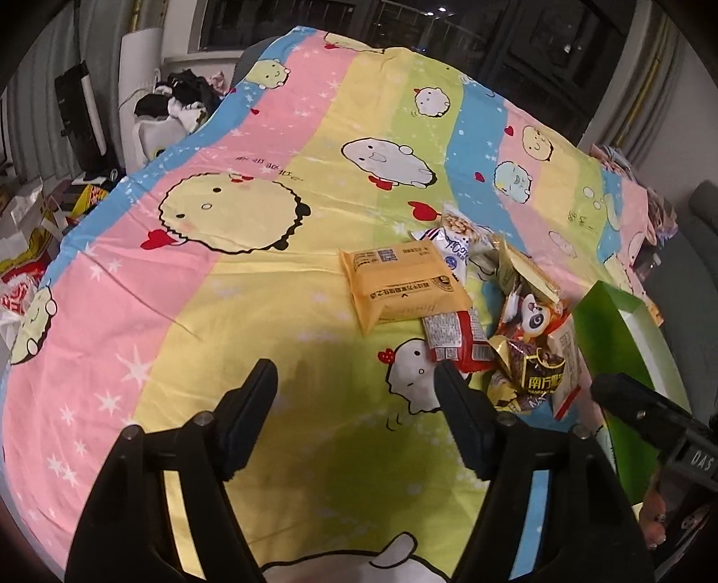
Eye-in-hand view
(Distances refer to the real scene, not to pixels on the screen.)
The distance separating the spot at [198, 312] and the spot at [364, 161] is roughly 33.4 centimeters.
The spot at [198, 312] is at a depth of 16.4 centimeters.
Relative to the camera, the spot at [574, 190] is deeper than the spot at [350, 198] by 19.0 centimeters.
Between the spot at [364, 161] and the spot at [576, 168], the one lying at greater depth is the spot at [576, 168].
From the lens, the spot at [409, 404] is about 17.1 centimeters away.
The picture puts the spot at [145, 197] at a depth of 20.7 centimeters.
